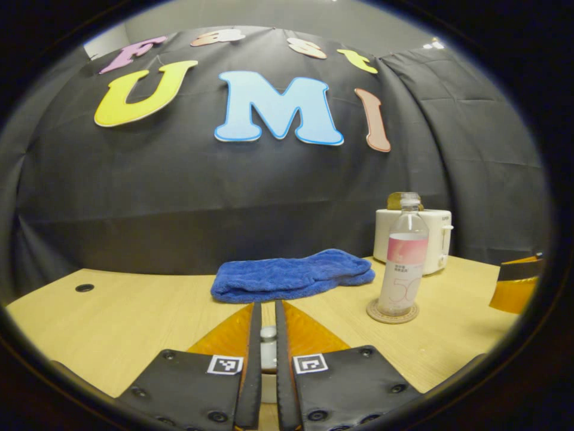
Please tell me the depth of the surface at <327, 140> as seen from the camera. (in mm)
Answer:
Around 539 millimeters.
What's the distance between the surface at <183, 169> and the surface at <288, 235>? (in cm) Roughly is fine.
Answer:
Best guess: 35 centimeters.
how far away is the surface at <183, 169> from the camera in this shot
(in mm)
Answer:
Somewhere near 426 millimeters.
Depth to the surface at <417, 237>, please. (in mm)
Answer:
That's 219 millimeters.
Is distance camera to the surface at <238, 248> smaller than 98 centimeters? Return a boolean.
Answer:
True
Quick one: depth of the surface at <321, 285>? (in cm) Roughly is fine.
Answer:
The camera is 37 centimeters from the surface at <321, 285>.
